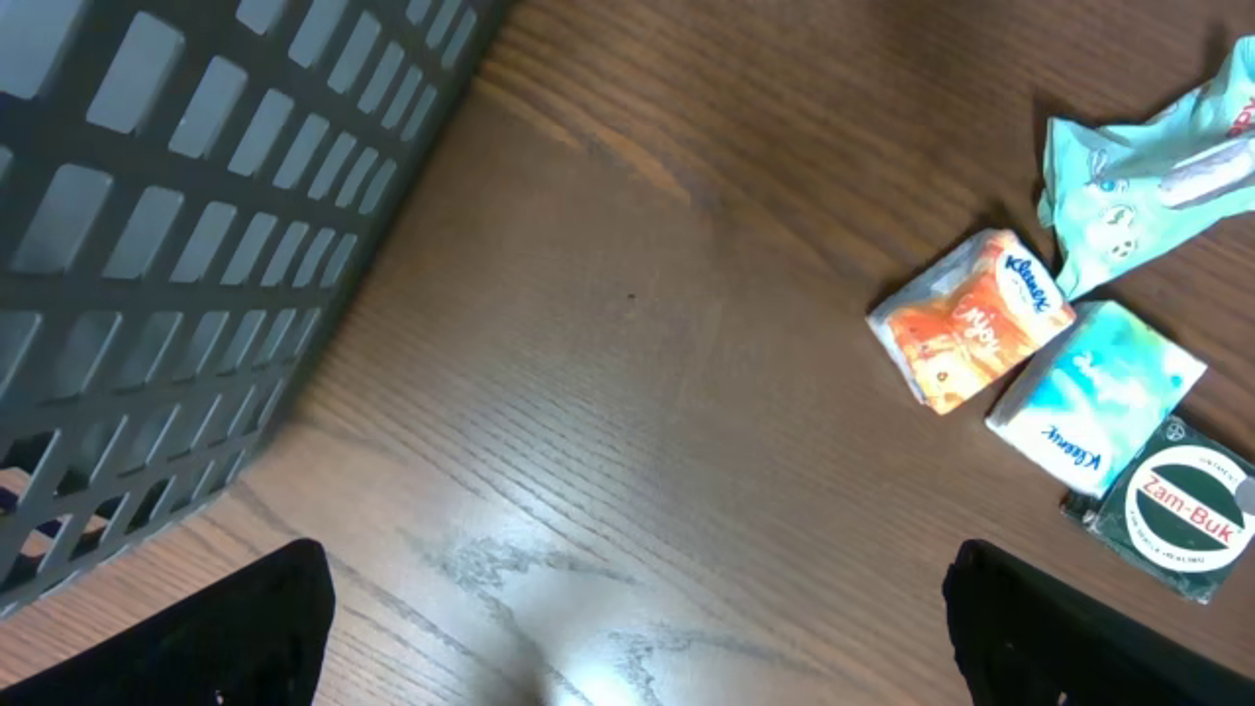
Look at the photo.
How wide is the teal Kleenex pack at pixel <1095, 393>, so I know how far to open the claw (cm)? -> Looks like 7.5 centimeters.
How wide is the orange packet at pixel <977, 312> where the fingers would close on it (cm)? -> 7.5 centimeters or so.
